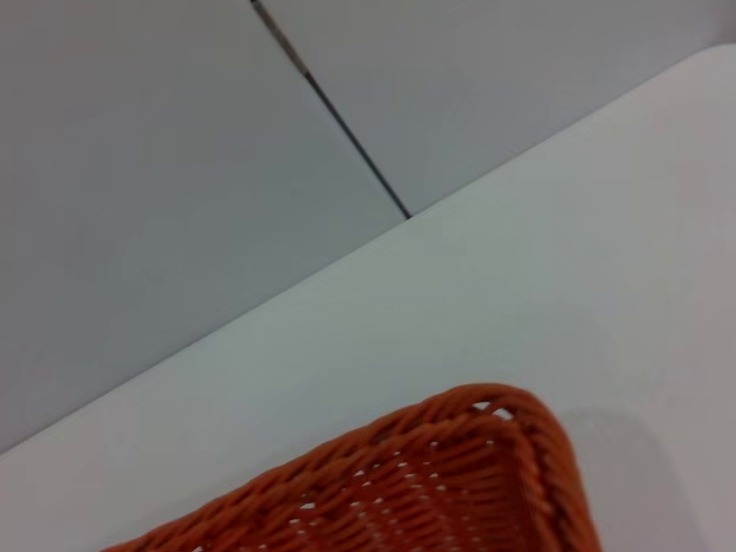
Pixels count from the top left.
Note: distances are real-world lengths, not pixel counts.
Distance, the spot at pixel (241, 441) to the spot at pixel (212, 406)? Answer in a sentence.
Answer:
I'd say 42 millimeters.
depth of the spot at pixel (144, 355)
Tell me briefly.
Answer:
Somewhere near 483 millimeters.
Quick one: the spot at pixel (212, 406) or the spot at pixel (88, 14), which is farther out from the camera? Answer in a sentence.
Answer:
The spot at pixel (212, 406) sits farther back.
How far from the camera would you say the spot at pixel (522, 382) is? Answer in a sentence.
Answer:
The depth is 335 millimeters.
